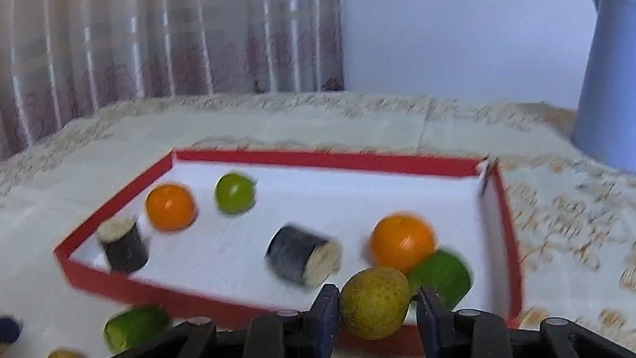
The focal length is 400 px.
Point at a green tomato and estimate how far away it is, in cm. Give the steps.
Location: (236, 191)
Edges: (235, 172), (235, 214)
Size in the image = 214 - 172 = 42 px
Real size: about 3.3 cm
Distance from the camera = focal length * real size / size in the image = 400 * 3.3 / 42 = 31.4 cm
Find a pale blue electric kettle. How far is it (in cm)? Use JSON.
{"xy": [633, 120], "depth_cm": 39.0}
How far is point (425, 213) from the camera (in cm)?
32.1
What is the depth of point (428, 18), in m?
1.099
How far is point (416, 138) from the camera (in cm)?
48.2
